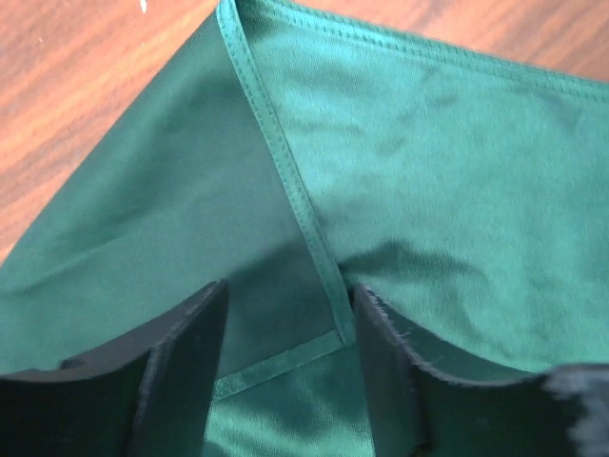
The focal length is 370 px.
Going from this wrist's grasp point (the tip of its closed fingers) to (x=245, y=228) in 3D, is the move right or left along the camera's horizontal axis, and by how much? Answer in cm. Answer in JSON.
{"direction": "left", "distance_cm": 1.9}

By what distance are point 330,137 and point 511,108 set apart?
71 millimetres

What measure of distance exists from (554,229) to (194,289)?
0.148 metres

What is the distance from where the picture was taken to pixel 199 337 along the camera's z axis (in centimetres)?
10.6

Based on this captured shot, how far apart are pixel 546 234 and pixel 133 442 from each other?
15.3cm

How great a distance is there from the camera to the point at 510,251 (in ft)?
0.482

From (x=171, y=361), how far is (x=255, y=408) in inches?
3.38

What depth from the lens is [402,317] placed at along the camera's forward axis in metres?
0.107

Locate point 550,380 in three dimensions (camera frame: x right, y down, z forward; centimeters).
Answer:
(2.3, 1.4, 3.5)

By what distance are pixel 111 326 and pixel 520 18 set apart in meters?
0.207

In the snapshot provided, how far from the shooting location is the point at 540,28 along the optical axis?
14.1 centimetres

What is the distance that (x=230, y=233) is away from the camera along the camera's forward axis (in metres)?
0.153

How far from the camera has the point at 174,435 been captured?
0.087 metres

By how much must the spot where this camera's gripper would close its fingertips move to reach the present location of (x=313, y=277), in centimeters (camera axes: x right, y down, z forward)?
(0.9, -0.6, 0.3)

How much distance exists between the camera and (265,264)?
6.01 inches

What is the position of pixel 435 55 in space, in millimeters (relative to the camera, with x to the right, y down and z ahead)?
(49, -69, 144)

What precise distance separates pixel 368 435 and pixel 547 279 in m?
0.096

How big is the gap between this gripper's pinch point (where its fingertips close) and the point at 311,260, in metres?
0.016

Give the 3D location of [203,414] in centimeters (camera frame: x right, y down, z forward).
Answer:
(-3.2, 5.5, 11.1)

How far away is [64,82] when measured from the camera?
0.156 metres

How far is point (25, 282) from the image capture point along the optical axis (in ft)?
0.521

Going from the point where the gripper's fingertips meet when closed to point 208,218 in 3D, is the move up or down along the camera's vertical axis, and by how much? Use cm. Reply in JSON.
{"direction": "up", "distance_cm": 3.0}
